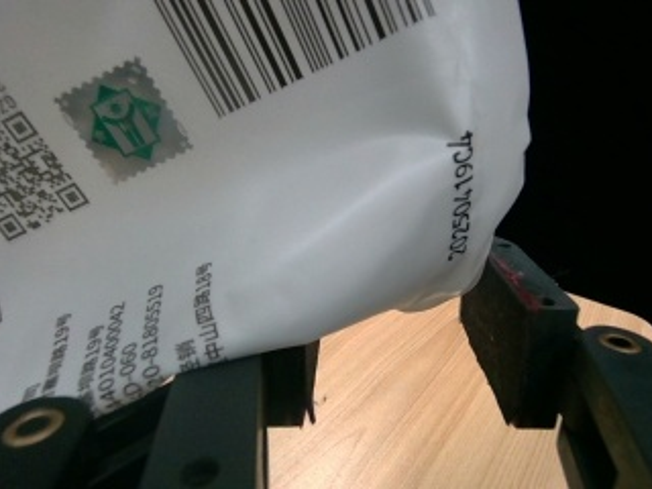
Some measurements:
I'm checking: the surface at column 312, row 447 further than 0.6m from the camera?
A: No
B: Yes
A: No
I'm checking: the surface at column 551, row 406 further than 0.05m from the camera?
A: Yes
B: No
A: Yes
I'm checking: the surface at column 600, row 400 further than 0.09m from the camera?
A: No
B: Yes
A: No
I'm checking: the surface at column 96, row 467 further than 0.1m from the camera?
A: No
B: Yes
A: No
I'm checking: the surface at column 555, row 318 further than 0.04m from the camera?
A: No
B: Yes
B: Yes
